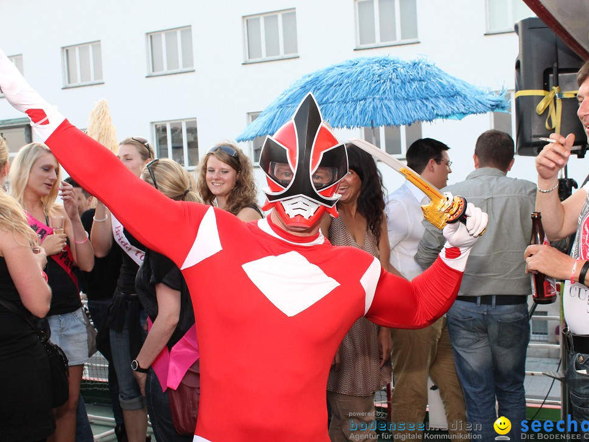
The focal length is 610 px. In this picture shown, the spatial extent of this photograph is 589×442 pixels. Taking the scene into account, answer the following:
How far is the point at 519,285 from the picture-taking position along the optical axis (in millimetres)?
3725

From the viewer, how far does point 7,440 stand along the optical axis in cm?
277

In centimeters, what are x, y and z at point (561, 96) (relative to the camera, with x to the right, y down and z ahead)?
(152, -71, 345)

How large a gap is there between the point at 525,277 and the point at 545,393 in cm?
275

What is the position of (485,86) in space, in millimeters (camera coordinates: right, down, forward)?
(3735, -2641, 11922)

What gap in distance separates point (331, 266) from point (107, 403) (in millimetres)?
4232

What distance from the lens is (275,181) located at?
2.22 metres

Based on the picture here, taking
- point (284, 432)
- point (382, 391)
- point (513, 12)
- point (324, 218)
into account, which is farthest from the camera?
point (513, 12)

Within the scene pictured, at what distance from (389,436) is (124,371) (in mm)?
2060

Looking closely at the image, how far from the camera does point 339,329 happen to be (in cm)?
220

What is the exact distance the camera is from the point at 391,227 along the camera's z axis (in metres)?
4.17

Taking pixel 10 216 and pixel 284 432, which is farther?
pixel 10 216

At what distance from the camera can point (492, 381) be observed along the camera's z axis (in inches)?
150

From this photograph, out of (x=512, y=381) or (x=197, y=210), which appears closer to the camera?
(x=197, y=210)

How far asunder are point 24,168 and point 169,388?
1839 mm

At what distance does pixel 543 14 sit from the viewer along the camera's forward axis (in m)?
2.75

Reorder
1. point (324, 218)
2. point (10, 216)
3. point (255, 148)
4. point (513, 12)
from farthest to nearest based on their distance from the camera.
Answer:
1. point (255, 148)
2. point (513, 12)
3. point (324, 218)
4. point (10, 216)

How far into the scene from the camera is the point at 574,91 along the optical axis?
11.3 feet

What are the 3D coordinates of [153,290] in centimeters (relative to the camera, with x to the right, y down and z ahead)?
(-73, 36, 316)

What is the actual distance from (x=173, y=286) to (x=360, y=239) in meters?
1.28

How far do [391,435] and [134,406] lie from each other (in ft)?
6.29

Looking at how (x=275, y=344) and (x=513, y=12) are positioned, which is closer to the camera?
(x=275, y=344)

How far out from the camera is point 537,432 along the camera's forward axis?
4.24 meters
